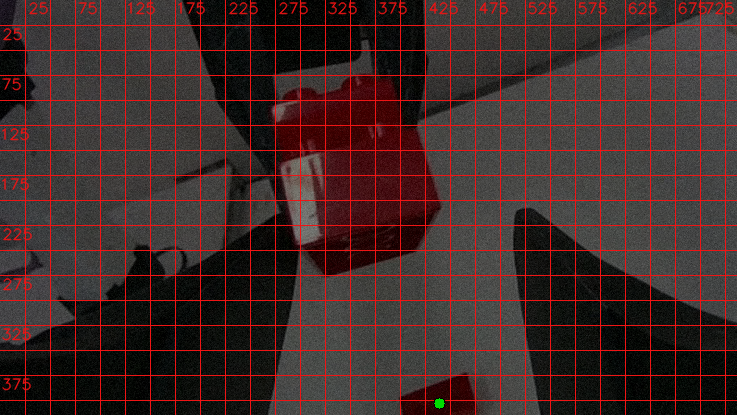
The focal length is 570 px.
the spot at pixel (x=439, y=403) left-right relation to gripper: right
